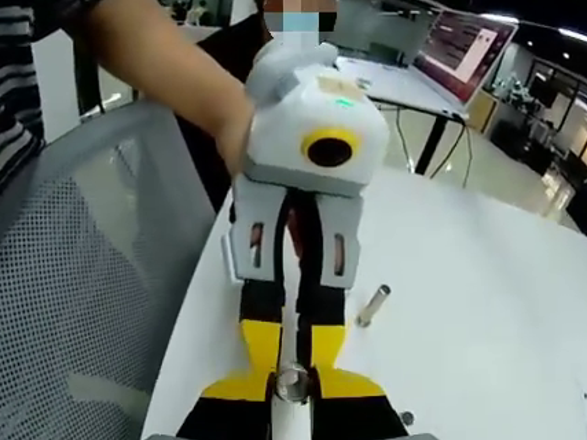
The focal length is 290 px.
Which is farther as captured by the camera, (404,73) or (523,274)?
(404,73)

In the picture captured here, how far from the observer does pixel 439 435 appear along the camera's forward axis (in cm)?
19.1

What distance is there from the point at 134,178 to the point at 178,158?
7.0 cm

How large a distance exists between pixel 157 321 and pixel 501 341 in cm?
41.0

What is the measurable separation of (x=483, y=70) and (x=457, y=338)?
51.1cm

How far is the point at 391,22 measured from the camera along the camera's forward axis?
400.8 cm

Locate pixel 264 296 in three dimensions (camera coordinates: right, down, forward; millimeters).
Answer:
(-15, 41, 152)

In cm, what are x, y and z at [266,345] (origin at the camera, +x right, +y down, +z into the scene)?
(-1.4, 6.6, 14.2)

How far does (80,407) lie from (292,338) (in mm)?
206

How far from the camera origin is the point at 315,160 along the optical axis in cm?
14.7

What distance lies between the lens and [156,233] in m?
0.27

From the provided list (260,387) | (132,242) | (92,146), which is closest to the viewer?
(260,387)

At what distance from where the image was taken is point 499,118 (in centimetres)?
359.6

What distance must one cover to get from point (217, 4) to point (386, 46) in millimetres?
2907

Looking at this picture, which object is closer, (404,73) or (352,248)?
(352,248)

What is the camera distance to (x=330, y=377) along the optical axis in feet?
0.30

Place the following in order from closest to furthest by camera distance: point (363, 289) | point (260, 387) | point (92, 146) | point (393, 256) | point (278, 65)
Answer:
point (260, 387)
point (278, 65)
point (92, 146)
point (363, 289)
point (393, 256)

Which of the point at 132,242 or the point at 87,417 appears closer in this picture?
the point at 87,417

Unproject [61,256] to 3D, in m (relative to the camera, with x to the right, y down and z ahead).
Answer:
(-0.176, 0.024, 0.169)

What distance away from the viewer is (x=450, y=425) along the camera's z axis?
0.651 feet

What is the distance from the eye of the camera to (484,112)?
3704mm

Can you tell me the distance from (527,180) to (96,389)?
4711mm

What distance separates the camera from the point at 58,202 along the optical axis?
0.564 ft
